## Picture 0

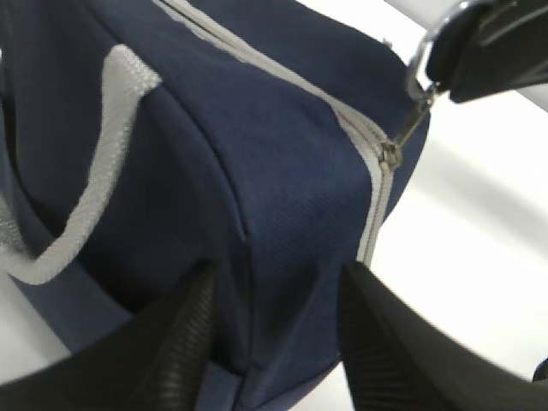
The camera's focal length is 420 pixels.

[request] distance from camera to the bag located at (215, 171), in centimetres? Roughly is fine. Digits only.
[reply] 10
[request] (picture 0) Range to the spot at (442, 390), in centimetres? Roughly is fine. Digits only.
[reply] 6
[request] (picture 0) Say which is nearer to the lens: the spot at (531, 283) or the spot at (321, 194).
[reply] spot at (321, 194)
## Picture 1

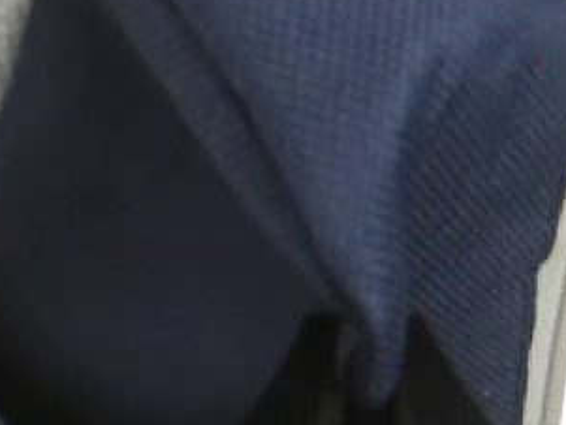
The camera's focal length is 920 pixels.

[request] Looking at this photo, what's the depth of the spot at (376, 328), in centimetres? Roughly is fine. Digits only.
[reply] 10
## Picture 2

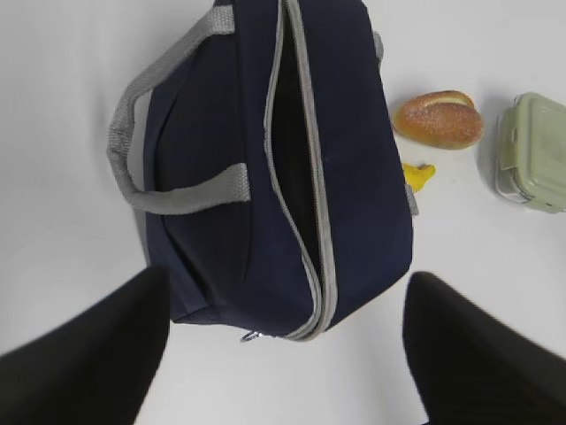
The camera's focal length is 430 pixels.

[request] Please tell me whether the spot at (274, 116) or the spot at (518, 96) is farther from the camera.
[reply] spot at (518, 96)
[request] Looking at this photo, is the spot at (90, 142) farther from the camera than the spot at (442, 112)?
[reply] No
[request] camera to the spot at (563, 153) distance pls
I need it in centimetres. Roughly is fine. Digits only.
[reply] 50
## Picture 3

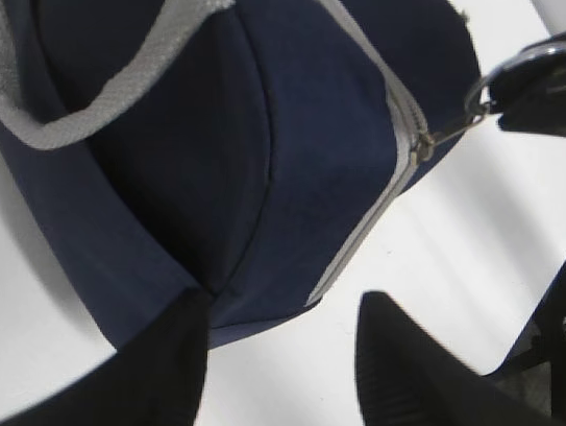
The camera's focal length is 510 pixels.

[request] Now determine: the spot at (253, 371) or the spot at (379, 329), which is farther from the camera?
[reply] spot at (253, 371)
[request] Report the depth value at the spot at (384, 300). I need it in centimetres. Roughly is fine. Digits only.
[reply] 11
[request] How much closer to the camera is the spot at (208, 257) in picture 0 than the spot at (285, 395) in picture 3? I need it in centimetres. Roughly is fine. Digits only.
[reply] 24
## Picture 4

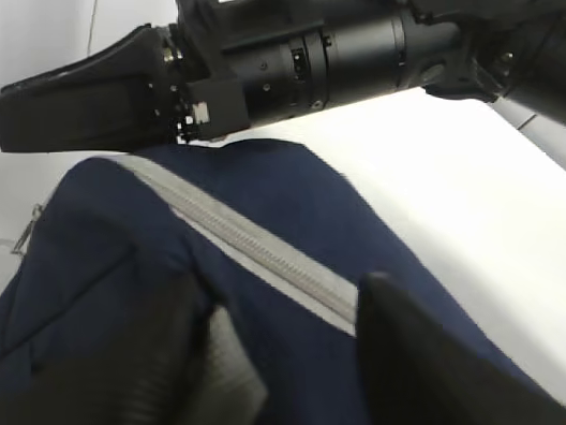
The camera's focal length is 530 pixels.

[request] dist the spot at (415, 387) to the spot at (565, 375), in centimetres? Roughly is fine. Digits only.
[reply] 42
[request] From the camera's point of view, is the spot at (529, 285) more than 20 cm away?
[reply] Yes
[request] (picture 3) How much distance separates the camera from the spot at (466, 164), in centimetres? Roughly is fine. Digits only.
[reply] 50
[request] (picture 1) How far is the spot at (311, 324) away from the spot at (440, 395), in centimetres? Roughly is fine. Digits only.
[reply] 2
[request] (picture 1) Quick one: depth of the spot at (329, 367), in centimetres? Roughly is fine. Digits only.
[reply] 10
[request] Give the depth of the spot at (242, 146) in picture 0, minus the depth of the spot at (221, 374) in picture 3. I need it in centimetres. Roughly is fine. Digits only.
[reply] -23
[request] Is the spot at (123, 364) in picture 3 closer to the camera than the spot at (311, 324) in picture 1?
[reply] Yes
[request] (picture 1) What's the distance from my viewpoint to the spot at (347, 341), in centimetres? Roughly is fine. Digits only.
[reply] 11
